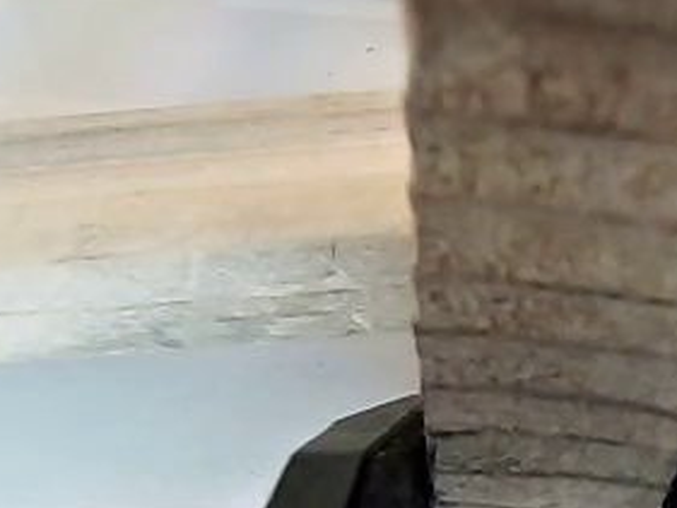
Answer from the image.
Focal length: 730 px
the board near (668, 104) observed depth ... 0.05 metres.
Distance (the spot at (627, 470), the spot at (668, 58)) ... 0.04 metres.
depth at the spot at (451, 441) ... 0.08 metres.
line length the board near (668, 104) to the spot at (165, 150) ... 0.10 metres.
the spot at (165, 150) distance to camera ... 0.13 metres.
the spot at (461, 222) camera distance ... 0.06 metres.
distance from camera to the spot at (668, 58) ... 0.05 metres.
